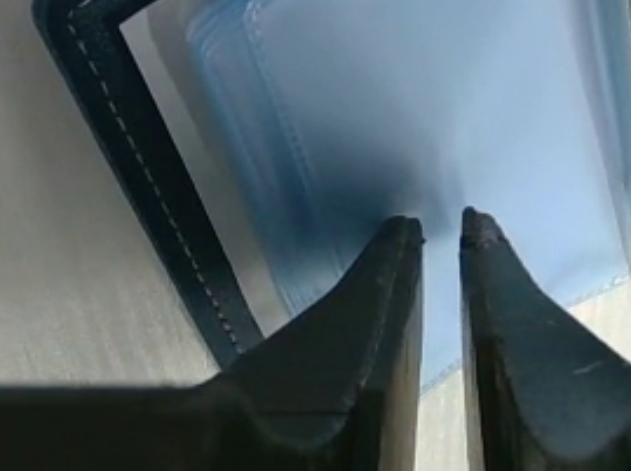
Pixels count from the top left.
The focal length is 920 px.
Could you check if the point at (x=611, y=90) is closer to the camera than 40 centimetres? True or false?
True.

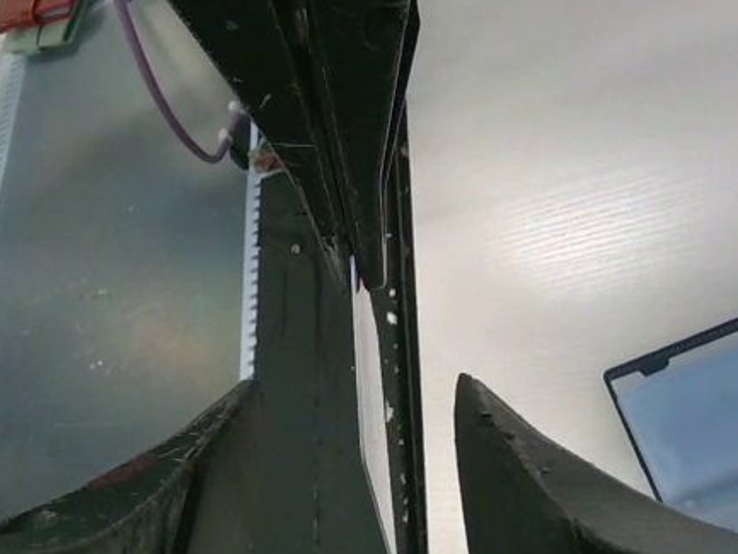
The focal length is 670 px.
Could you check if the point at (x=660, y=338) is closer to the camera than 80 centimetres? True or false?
True.

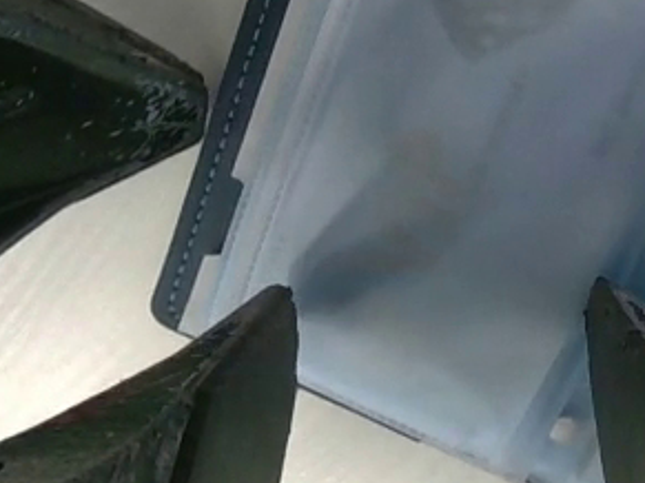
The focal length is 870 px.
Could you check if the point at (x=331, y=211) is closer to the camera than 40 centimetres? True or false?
True.

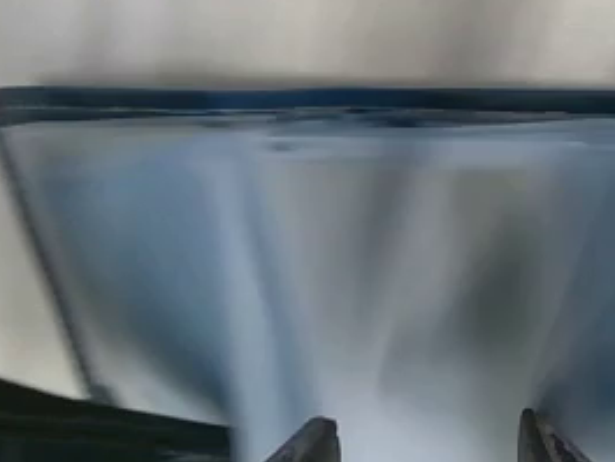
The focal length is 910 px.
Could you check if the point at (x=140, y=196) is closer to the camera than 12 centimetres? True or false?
False.

